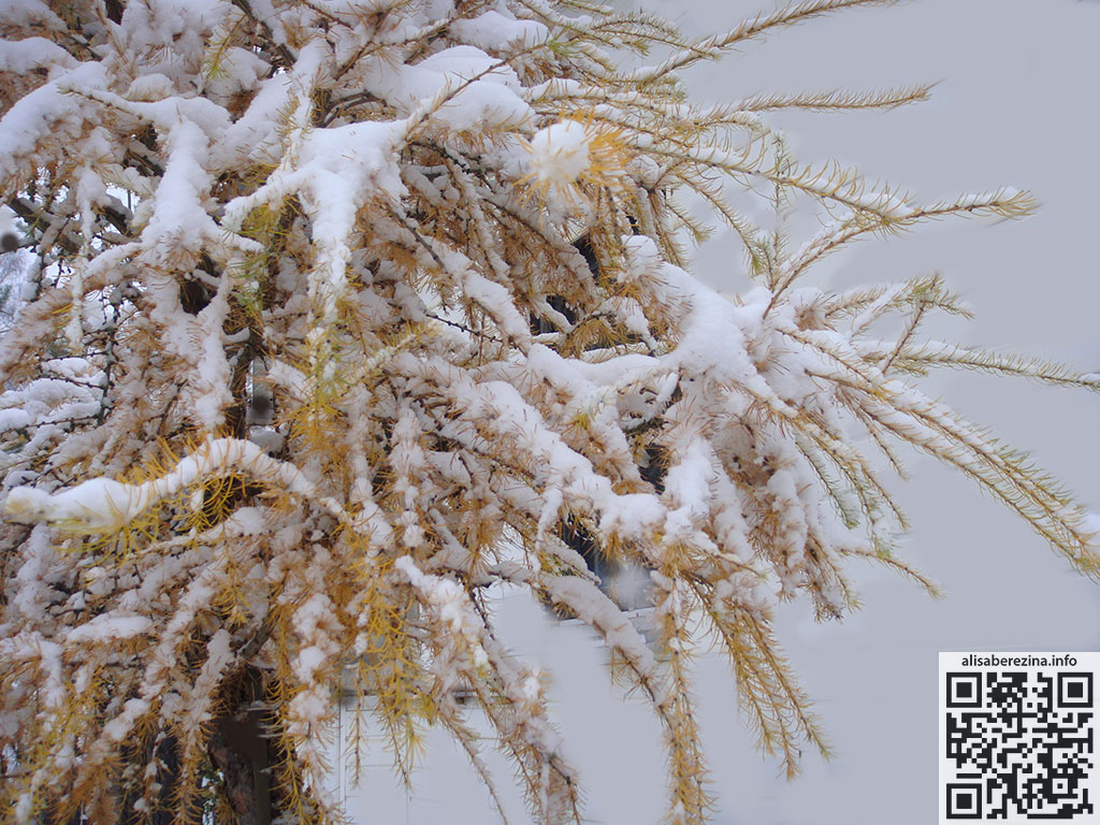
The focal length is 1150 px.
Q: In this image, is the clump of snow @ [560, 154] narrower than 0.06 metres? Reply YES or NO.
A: YES
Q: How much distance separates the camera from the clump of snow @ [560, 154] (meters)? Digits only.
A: 0.774
